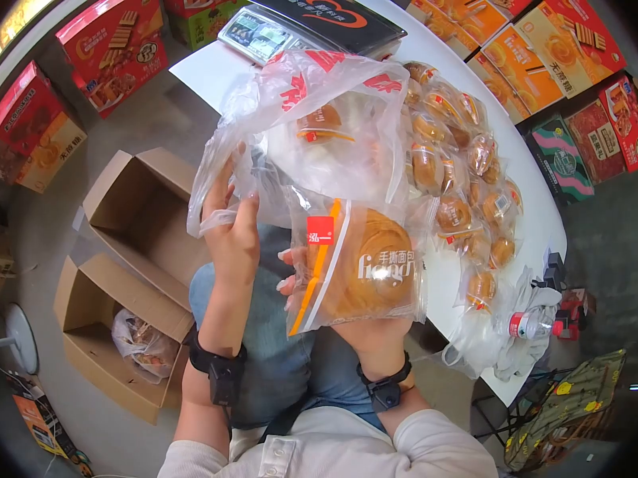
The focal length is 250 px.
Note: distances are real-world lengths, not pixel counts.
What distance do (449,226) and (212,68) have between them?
1.995 feet

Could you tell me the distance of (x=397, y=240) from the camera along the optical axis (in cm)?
16.2

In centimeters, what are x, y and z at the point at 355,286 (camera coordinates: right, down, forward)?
(2.3, 3.0, 15.4)

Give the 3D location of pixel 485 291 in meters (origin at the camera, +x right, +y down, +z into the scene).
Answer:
(0.362, 0.115, 0.433)

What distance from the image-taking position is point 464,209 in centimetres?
41.8

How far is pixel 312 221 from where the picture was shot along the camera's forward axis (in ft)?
0.489

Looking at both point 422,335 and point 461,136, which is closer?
point 461,136

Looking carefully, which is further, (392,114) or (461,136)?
(461,136)

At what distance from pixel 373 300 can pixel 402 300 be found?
0.029 meters

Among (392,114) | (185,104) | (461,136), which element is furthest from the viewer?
(185,104)

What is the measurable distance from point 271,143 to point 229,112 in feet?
0.337

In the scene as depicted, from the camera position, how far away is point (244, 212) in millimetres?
214

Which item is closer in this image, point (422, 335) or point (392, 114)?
point (392, 114)

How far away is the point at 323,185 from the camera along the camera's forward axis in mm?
393

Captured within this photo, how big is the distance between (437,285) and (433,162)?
9.74 inches

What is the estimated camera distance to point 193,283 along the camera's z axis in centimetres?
30.3

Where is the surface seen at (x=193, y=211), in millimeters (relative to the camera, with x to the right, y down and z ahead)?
(-84, -18, 148)

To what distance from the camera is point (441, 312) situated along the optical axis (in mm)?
458

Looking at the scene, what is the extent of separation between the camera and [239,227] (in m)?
0.210

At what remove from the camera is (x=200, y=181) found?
0.145 metres

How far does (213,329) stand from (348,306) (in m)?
0.161

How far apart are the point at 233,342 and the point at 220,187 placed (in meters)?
0.169

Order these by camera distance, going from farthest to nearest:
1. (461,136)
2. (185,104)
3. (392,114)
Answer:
(185,104), (461,136), (392,114)
